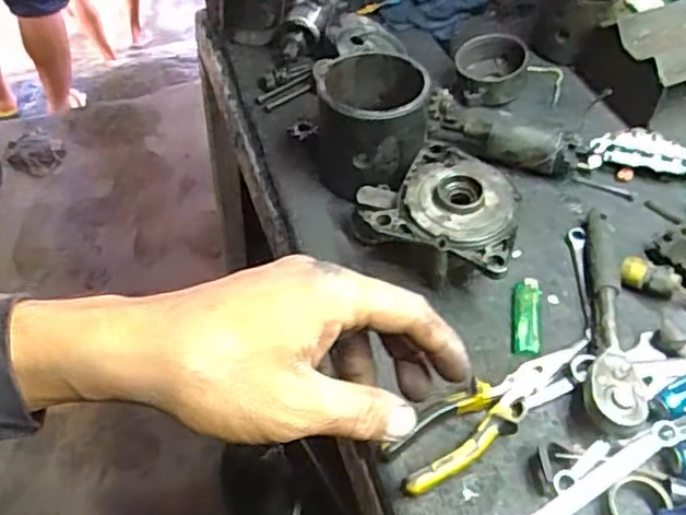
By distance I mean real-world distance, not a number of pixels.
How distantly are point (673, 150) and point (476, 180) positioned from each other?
0.244 metres

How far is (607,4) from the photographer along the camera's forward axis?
78.2 cm

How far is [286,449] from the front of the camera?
1046mm

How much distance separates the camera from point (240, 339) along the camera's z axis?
0.890 feet

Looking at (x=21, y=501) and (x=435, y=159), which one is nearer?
(x=435, y=159)

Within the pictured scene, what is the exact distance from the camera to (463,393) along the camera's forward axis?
0.556 metres

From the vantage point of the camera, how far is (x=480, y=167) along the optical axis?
2.113 feet

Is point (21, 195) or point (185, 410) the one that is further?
point (21, 195)

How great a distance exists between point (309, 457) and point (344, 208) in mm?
478

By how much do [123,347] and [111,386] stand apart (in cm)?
1.8

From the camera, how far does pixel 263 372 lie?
0.270m

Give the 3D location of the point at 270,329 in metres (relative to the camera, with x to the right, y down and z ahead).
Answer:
(-0.029, 0.029, 0.274)

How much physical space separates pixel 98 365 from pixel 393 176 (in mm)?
462

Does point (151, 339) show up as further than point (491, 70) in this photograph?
No

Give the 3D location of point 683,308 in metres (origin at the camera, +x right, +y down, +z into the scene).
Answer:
(0.306, 0.046, 0.629)

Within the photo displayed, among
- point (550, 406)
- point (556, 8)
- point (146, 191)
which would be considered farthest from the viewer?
point (146, 191)

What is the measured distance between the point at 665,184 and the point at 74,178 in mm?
1618

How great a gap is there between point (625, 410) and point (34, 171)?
181.3 centimetres

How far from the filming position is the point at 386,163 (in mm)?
672

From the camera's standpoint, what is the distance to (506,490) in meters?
0.529

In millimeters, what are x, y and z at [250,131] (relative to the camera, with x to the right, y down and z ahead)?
(-109, -148, 812)

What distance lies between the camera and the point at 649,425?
0.531 meters

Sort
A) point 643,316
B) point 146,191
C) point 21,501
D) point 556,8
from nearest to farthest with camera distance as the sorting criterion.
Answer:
1. point 643,316
2. point 556,8
3. point 21,501
4. point 146,191
